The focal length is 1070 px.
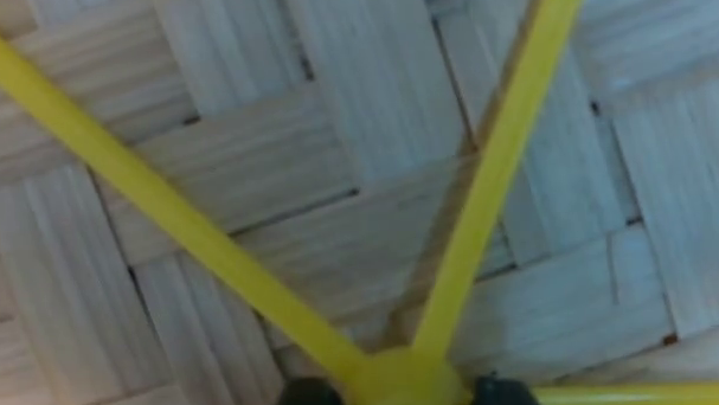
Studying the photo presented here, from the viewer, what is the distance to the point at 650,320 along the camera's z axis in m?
0.14

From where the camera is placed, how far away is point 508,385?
0.12m

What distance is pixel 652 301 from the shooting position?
0.469ft

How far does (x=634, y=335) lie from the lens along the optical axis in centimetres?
14.4
